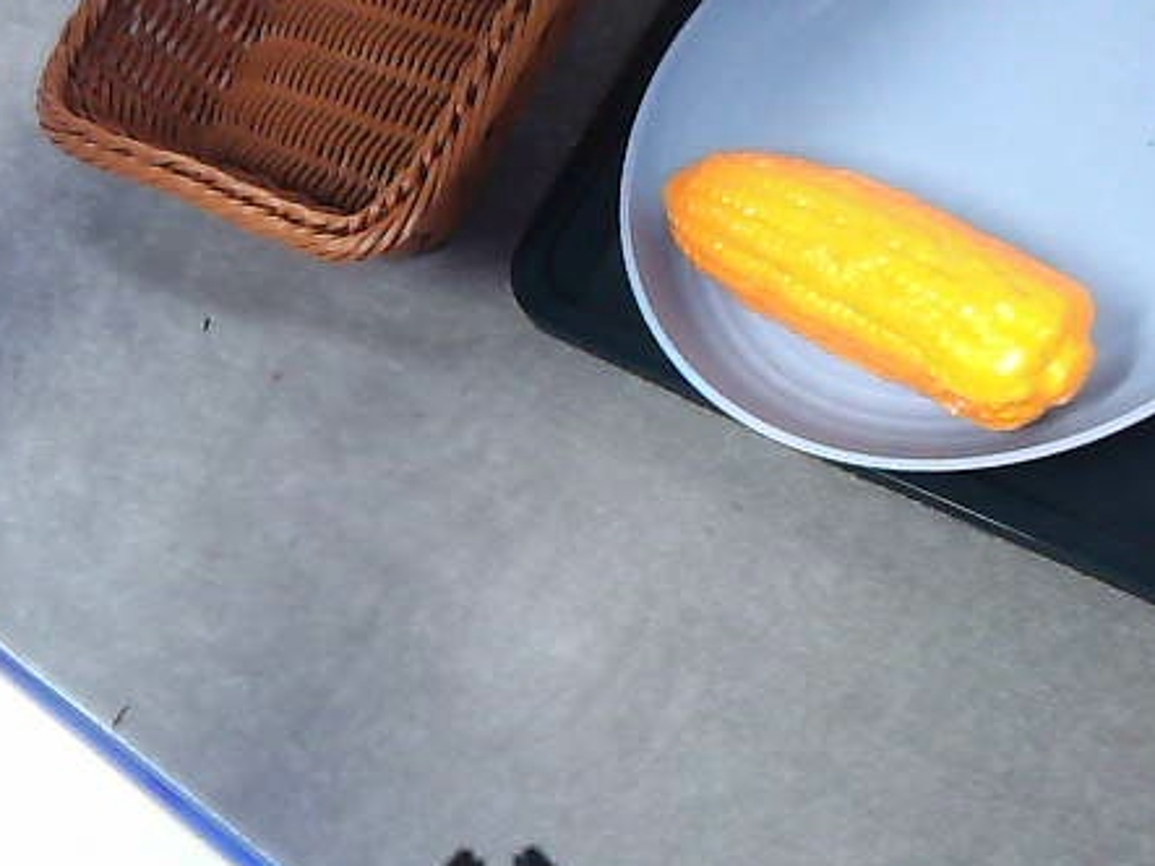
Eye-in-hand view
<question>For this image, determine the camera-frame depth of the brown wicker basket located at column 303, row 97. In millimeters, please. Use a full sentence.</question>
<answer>The brown wicker basket located at column 303, row 97 appears at a camera distance of 466 mm.</answer>
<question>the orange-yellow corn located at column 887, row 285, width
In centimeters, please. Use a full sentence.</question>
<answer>A grasp on the orange-yellow corn located at column 887, row 285 requires a jaw opening of about 4.7 cm.</answer>
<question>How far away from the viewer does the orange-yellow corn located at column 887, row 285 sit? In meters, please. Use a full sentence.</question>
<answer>The depth of the orange-yellow corn located at column 887, row 285 is 0.315 m.</answer>
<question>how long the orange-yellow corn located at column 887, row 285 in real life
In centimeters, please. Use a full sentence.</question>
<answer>At its longest, the orange-yellow corn located at column 887, row 285 measures roughly 13.5 cm.</answer>
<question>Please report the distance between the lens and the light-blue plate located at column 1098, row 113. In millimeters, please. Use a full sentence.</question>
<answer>The camera is separated from the light-blue plate located at column 1098, row 113 by 343 mm.</answer>
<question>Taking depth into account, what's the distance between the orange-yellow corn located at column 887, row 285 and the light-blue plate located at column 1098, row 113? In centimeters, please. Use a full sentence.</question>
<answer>A string stretched from the orange-yellow corn located at column 887, row 285 to the light-blue plate located at column 1098, row 113 would measure 9.6 cm.</answer>
